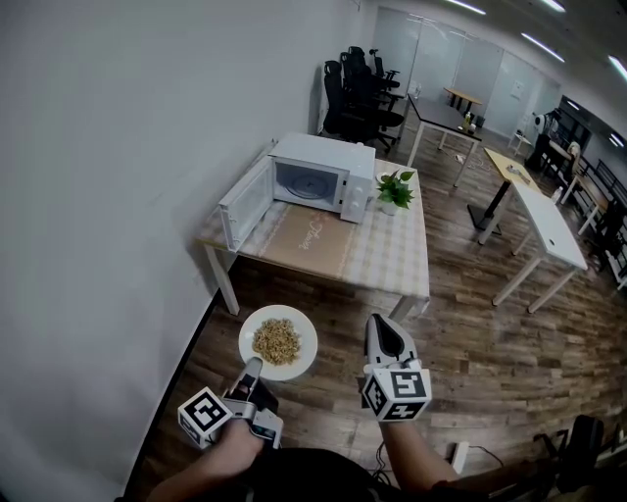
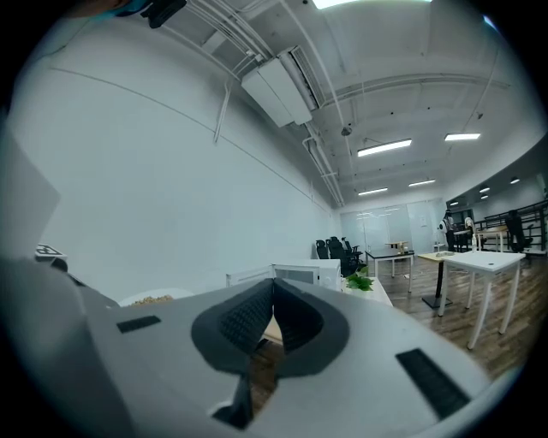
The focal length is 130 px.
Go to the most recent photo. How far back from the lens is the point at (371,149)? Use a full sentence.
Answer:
Looking through the camera, the point at (371,149) is about 2.06 metres away.
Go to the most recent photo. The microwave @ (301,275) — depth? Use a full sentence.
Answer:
Seen from the camera, the microwave @ (301,275) lies at a depth of 0.77 metres.
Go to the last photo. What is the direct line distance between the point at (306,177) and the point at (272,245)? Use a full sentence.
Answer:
The point at (306,177) and the point at (272,245) are 2.15 metres apart.
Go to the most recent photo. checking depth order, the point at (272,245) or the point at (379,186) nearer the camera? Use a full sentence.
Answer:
Between the point at (272,245) and the point at (379,186), the one that comes first in depth is the point at (272,245).
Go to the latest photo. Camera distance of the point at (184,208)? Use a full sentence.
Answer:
From the lens, the point at (184,208) is about 0.75 metres away.
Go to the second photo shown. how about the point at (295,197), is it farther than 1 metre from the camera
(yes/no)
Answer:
yes
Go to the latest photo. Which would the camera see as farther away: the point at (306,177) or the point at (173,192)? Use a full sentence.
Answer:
Between the point at (306,177) and the point at (173,192), the object deeper in the scene is the point at (306,177).
